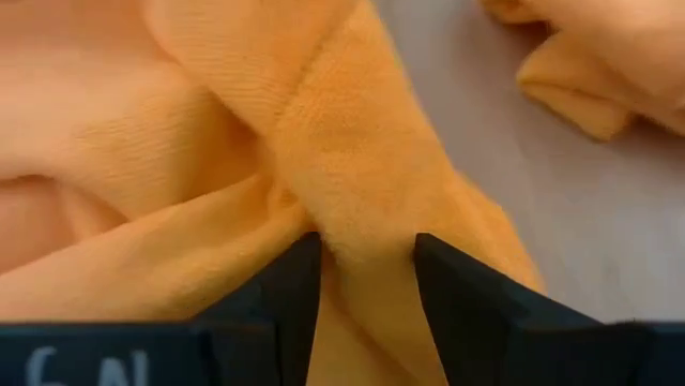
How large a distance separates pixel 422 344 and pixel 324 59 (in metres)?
0.092

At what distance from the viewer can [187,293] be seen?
0.092 meters

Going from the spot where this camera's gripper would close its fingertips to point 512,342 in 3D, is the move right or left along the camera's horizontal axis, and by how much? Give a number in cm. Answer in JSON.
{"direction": "right", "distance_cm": 1.9}

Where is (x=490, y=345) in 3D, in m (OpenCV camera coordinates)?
(0.028, 0.029, 0.066)

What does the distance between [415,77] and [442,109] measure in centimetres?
2.2

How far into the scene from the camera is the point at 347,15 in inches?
4.24

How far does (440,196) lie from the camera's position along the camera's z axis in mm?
108

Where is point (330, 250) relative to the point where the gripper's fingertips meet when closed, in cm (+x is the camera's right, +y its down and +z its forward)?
(-1.5, -0.1, 0.1)

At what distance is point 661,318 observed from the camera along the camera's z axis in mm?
128

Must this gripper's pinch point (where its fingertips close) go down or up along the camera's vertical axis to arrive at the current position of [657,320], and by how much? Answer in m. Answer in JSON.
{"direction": "down", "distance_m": 0.028}

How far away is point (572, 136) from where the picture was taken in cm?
16.2

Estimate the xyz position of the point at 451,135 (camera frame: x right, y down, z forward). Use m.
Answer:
(0.048, -0.026, 0.156)

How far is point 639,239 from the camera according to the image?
0.141 meters

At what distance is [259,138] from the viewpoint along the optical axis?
0.129 metres

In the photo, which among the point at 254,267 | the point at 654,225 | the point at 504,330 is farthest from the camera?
the point at 654,225

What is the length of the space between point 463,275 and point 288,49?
0.266 feet

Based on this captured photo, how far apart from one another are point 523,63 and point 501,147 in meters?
0.052

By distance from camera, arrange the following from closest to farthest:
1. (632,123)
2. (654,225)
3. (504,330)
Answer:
(504,330) < (654,225) < (632,123)

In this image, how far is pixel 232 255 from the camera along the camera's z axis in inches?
3.91

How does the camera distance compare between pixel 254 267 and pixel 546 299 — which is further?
pixel 254 267

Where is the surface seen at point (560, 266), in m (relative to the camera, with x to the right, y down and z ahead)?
(0.084, 0.028, 0.133)

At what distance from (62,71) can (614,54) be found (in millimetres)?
198

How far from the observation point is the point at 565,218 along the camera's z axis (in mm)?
143

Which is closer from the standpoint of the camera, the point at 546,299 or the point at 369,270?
the point at 546,299

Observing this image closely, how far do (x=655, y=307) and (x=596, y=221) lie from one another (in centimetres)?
3.6

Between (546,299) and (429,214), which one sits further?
(429,214)

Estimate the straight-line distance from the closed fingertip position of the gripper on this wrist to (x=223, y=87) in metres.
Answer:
0.072
